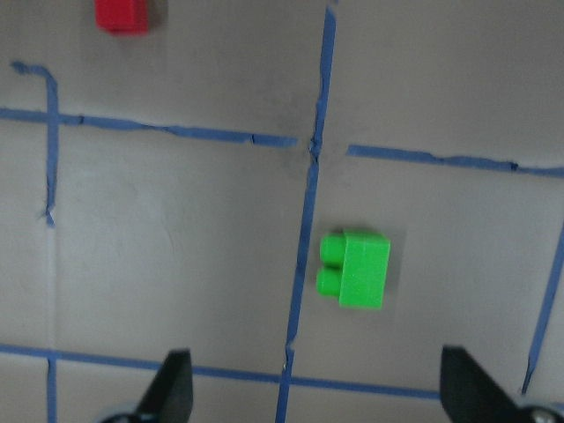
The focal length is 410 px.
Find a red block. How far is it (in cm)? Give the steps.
Pixel: (118, 17)
Edge pixels: (96, 17), (146, 17)
Span in pixels = 146 - 96 = 50 px
True span ≈ 3.8 cm
Distance = focal length × true span / span in pixels = 410 × 3.8 / 50 = 31.2 cm
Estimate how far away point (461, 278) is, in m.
0.396
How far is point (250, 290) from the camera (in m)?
0.404
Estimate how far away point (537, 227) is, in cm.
38.4
